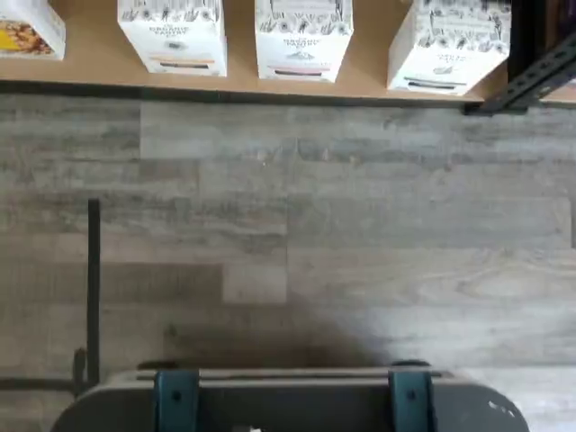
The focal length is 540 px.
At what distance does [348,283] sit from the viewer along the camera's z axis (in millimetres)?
901

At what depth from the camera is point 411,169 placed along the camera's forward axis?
923 millimetres

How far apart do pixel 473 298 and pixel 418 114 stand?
0.324 meters

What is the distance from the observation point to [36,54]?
822 mm

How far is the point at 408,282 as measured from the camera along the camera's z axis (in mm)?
907

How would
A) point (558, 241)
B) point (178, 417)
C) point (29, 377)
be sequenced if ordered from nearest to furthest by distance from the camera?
point (178, 417) → point (29, 377) → point (558, 241)

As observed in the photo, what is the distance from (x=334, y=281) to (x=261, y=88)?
0.333m

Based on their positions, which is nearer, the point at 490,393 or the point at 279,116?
the point at 490,393

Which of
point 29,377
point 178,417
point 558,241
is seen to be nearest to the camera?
point 178,417

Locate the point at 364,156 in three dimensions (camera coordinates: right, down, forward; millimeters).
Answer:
(118, -119, 921)

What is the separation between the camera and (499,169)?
93.2 centimetres

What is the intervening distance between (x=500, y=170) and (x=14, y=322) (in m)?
0.840

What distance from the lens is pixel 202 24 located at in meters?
0.674

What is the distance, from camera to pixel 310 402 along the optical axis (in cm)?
54.0

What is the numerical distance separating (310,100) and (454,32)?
0.291 meters

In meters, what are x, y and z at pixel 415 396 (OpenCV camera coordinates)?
(0.118, 0.168, 0.539)

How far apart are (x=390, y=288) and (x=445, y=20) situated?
426mm

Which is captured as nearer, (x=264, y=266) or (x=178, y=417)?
(x=178, y=417)

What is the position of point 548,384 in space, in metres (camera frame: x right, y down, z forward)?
(0.420, 0.263, 0.907)

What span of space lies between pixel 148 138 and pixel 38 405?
0.462 metres

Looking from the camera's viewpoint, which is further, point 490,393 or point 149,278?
point 149,278

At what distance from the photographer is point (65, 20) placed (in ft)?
2.766

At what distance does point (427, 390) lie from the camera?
53.9cm
